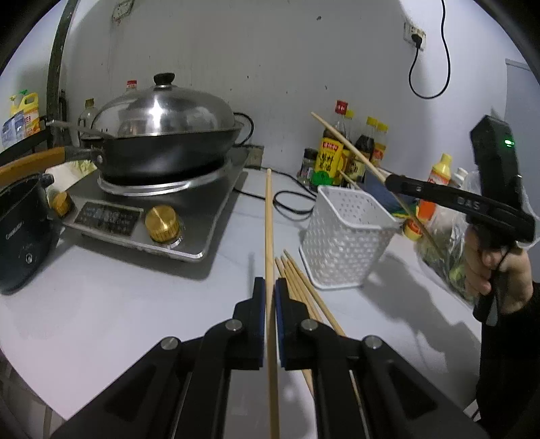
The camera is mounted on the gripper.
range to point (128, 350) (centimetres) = 16.2
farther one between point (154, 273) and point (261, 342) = point (154, 273)
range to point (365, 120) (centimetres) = 52.9
